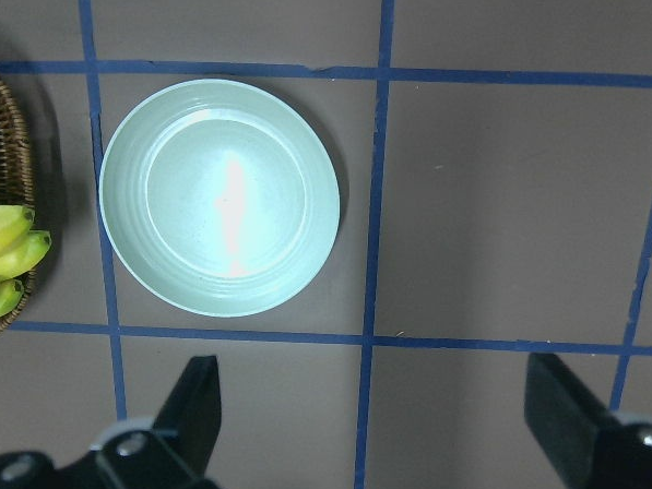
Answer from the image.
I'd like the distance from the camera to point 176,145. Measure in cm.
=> about 42.3 cm
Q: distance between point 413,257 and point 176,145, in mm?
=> about 222 mm
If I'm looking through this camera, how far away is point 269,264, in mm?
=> about 447 mm
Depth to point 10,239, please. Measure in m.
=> about 0.368 m
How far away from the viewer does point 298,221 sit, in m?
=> about 0.435 m
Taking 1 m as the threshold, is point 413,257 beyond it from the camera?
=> no
